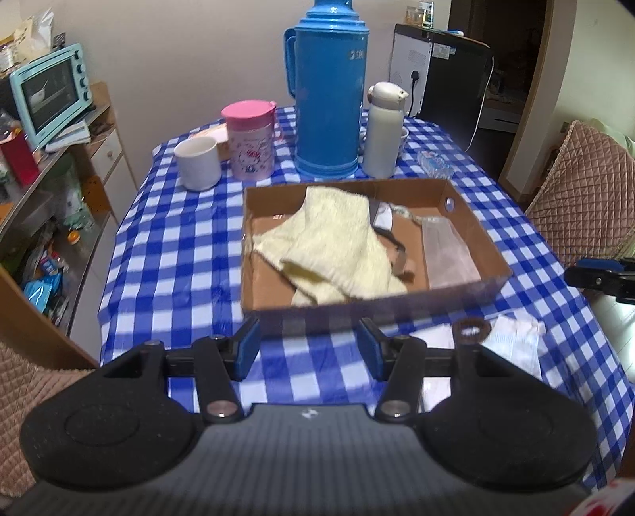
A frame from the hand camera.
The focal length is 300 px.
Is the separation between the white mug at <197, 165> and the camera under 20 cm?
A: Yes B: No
B: No

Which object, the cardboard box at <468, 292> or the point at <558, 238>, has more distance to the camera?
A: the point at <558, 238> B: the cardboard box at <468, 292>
A: the point at <558, 238>

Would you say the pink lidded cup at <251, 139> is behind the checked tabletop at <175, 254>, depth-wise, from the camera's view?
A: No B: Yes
B: Yes

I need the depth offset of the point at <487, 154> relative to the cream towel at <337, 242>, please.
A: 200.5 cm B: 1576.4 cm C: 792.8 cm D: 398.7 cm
A: 200.5 cm

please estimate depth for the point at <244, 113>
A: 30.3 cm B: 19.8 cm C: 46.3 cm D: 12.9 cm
C: 46.3 cm

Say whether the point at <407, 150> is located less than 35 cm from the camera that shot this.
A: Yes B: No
B: No

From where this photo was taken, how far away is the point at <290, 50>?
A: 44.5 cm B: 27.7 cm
A: 44.5 cm

